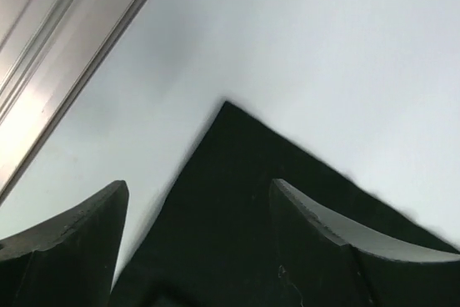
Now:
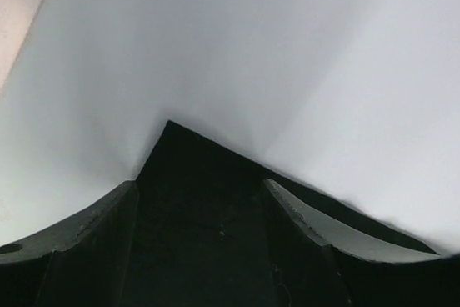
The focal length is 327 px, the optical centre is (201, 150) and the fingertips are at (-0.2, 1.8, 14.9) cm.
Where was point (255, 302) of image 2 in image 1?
[270, 260]
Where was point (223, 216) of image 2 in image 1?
[257, 182]
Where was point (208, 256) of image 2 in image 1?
[240, 217]
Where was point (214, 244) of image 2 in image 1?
[245, 206]
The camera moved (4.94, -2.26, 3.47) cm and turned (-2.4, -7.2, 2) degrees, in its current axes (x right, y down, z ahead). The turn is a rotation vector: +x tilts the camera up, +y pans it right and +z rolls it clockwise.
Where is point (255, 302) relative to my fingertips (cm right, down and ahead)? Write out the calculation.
In image 1: (270, 260)
Lens distortion: small
Without the rotation = (270, 260) rotated by (2.4, 7.2, -2) degrees = (317, 245)
Shift in x = 317 - 255 = 62 px
Pixels from centre = 317 - 201 = 116 px
Depth = (focal length * move right - pixels from centre * move ahead) / shift = (327 * 4.94 - 116 * 3.47) / 62 = (1615.38 - 402.52) / 62 = 1212.86 / 62 = 19.6 cm
Right of the camera = (x - centre x) * depth / focal length = (255 - 201) * 19.6 / 327 = 3.2 cm
Down from the camera = (y - centre y) * depth / focal length = (302 - 150) * 19.6 / 327 = 9.1 cm
Offset = (right, down, depth) - fingertips = (3.2, 9.1, 19.6) - (-0.2, 1.8, 14.9) = (3.4, 7.3, 4.7) cm
Between the fingers? no
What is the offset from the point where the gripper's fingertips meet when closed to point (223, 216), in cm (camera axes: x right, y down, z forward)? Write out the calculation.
In image 1: (257, 182)
Lens distortion: small
Without the rotation = (257, 182) rotated by (2.4, 7.2, -2) degrees = (301, 166)
Shift in x = 301 - 223 = 78 px
Pixels from centre = 301 - 201 = 100 px
Depth = (focal length * move right - pixels from centre * move ahead) / shift = (327 * 4.94 - 100 * 3.47) / 78 = (1615.38 - 347) / 78 = 1268.38 / 78 = 16.3 cm
Right of the camera = (x - centre x) * depth / focal length = (223 - 201) * 16.3 / 327 = 1.1 cm
Down from the camera = (y - centre y) * depth / focal length = (216 - 150) * 16.3 / 327 = 3.3 cm
Offset = (right, down, depth) - fingertips = (1.1, 3.3, 16.3) - (-0.2, 1.8, 14.9) = (1.3, 1.5, 1.4) cm
Between the fingers? no
